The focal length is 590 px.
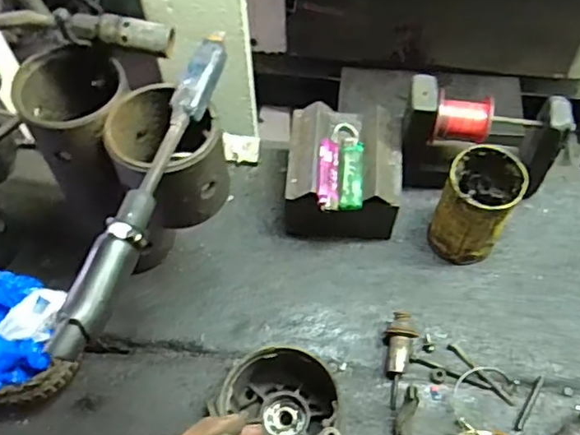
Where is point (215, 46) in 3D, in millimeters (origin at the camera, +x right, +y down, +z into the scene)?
(-57, -129, 490)

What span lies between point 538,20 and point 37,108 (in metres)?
1.905

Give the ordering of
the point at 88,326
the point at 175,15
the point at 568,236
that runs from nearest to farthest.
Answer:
the point at 88,326, the point at 568,236, the point at 175,15

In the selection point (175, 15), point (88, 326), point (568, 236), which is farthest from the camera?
point (175, 15)

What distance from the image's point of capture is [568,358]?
596mm

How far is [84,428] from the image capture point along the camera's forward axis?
1.907 ft

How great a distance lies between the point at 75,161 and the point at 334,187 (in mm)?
249

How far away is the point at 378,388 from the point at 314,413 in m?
0.196

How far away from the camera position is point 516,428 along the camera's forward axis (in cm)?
56.1

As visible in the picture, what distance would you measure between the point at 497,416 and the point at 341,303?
7.85 inches

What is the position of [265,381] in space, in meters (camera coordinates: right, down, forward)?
(-0.018, 0.122, 0.422)

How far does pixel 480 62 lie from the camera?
86.39 inches

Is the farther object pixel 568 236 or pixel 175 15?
pixel 175 15

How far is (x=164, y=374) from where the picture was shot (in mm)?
606

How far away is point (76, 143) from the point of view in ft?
1.629

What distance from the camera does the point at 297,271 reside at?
665mm

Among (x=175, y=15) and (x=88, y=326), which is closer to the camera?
(x=88, y=326)

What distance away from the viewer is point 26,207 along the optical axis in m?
0.726

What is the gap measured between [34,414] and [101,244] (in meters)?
0.292

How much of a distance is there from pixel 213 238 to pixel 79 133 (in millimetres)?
237

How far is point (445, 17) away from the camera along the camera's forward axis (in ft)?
7.311

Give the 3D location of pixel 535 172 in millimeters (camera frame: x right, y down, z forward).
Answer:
(268, -45, 649)
